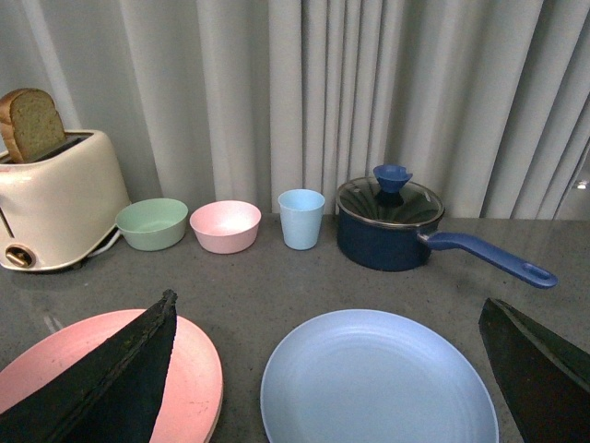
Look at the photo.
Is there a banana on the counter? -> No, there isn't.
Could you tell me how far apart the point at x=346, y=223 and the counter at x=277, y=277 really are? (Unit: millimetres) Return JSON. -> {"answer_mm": 136}
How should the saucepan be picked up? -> Grip it firmly by its long handle and keep it level so the lid doesn't slide off.
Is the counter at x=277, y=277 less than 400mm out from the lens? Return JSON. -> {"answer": false}
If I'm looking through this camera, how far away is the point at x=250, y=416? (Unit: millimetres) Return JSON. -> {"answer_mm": 363}
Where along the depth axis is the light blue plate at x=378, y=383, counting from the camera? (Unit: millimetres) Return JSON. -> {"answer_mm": 391}
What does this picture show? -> A dark grey countertop in front of a pale curtain holds a cream toaster with bread in it, a green bowl, a pink bowl, a light blue cup, a lidded dark blue saucepan, and pink and light blue plates, with dark gripper fingers at the edges.
